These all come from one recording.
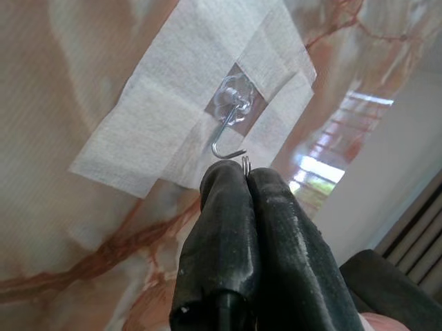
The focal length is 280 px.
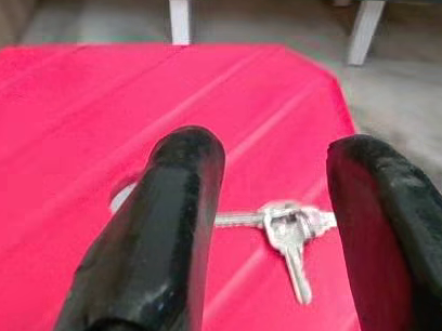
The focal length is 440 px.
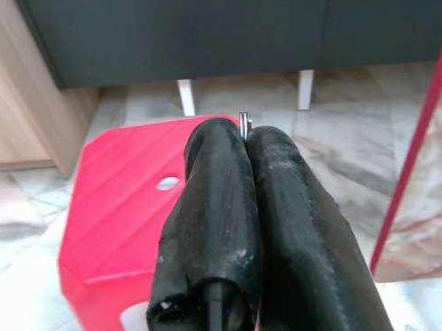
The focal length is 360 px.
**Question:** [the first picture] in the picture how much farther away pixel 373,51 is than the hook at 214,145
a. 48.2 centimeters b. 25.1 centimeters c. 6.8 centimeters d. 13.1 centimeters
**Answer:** c

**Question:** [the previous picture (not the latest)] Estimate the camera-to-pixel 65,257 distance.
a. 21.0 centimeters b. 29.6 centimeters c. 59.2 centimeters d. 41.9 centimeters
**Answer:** a

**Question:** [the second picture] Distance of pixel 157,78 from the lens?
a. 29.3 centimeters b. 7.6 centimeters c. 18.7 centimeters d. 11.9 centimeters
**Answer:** a

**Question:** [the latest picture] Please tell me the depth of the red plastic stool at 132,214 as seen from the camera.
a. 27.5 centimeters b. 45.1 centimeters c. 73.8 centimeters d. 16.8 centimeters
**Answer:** b

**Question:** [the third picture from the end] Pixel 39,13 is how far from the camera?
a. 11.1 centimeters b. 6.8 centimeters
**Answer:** b

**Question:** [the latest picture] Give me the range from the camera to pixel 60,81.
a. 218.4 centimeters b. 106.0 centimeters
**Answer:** b

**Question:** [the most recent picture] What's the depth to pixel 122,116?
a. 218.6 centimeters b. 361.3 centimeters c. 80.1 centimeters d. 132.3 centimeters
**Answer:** d

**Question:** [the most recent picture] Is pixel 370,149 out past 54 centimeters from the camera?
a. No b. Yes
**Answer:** b

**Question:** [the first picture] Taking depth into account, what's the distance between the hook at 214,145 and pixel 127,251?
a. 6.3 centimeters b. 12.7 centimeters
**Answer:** a

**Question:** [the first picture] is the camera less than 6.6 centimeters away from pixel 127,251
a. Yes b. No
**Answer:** b

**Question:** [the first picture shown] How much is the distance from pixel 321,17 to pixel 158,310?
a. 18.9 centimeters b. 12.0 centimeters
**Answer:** a

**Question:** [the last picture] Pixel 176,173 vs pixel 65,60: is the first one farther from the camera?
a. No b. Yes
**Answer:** a

